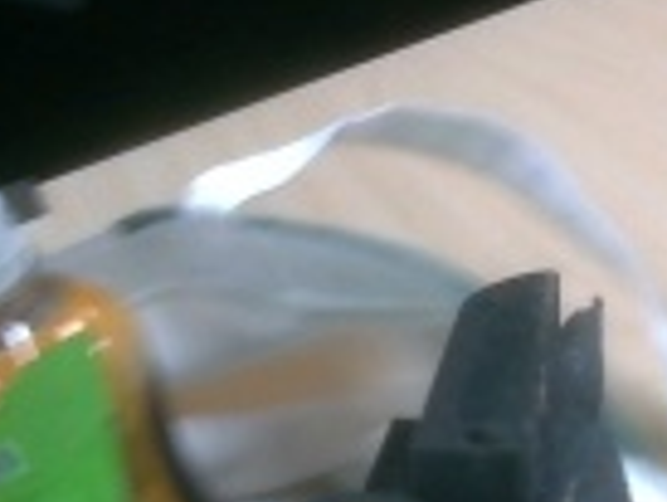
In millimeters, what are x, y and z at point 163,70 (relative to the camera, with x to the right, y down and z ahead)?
(-199, -222, 1411)

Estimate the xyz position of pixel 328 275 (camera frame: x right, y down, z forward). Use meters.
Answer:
(0.000, 0.007, 0.295)

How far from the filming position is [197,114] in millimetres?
1456

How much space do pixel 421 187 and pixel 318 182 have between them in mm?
57

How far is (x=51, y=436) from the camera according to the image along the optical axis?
244mm

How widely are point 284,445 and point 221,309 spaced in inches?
2.15

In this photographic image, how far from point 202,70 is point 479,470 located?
4.564ft

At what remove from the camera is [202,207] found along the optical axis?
1.041 ft

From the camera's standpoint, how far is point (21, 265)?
0.909 ft

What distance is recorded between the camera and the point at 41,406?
0.253 meters

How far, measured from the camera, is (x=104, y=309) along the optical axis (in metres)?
0.289

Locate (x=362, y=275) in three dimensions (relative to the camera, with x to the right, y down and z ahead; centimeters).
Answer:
(0.9, 0.7, 28.5)

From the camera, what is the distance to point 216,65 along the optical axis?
4.687 feet

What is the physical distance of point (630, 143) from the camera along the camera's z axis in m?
0.511

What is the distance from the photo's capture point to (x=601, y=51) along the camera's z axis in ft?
1.935
